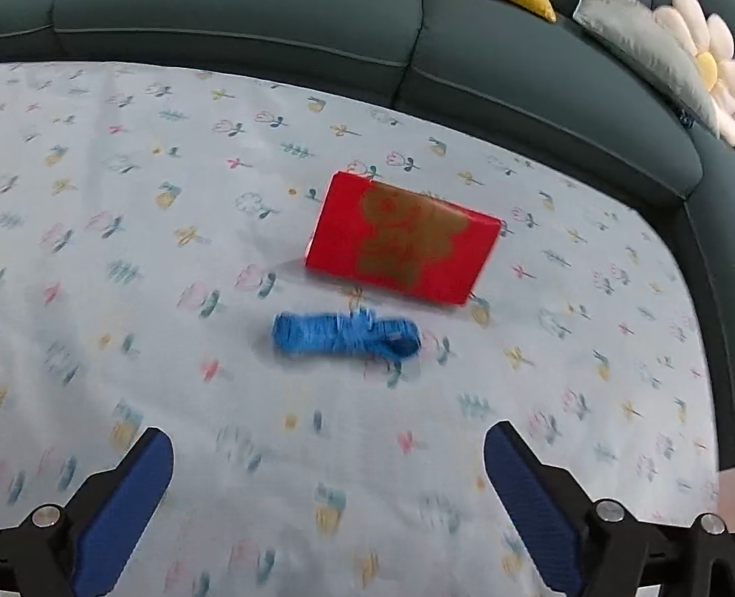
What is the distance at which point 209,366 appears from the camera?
0.18m

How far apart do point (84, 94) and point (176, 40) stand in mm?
434

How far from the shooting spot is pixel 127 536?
0.07 m

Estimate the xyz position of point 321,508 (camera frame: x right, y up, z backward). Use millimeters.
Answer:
(-18, -90, -162)

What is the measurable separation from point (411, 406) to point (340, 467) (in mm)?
46

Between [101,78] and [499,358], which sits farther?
[101,78]

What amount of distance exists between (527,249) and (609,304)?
77 millimetres

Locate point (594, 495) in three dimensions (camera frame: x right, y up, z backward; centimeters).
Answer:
(13.5, -11.2, -19.5)

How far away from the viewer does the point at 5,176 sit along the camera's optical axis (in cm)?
19.1

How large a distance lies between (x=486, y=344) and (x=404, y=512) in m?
0.10

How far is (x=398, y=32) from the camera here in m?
0.58

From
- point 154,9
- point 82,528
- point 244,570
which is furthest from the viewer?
point 154,9

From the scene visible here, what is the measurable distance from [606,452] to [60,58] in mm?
1003

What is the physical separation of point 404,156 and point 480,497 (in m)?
0.22

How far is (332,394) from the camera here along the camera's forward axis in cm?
18.8

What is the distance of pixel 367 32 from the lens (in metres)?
0.57

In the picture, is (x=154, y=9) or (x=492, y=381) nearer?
(x=492, y=381)

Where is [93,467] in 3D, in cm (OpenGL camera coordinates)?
(-11.8, -7.4, -14.0)

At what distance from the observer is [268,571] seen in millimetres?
142

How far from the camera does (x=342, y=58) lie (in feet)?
1.96

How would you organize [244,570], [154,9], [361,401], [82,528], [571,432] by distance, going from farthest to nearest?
[154,9], [571,432], [361,401], [244,570], [82,528]

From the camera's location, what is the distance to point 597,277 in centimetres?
27.8

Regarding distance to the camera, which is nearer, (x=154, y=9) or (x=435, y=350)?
(x=435, y=350)
